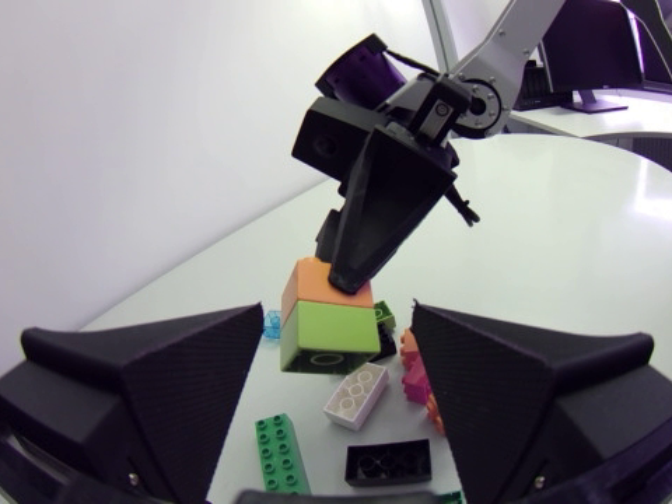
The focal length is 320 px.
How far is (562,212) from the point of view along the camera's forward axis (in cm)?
43.3

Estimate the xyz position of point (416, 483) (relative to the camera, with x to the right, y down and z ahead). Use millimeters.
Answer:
(61, 180, 192)

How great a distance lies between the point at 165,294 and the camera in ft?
1.83

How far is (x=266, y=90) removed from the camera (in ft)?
2.37

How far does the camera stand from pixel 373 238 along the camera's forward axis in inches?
5.35

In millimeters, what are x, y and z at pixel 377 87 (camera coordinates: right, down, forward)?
(34, -133, 233)

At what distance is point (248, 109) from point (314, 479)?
0.75m

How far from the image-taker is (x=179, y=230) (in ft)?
2.17

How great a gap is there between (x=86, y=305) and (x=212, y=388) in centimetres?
69.3

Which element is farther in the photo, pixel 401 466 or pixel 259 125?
pixel 259 125

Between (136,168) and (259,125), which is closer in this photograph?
(136,168)

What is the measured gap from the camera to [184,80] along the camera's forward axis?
0.58 meters

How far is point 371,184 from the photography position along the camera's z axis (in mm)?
151

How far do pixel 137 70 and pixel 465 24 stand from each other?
5.514ft

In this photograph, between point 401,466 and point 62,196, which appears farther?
point 62,196

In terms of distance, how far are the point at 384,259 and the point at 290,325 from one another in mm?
47

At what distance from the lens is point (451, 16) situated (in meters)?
1.23

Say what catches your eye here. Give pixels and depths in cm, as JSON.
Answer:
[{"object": "black brick", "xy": [389, 459], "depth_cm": 20.3}, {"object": "lime brick", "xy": [328, 340], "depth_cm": 11.0}, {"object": "long green brick", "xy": [280, 455], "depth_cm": 22.5}]
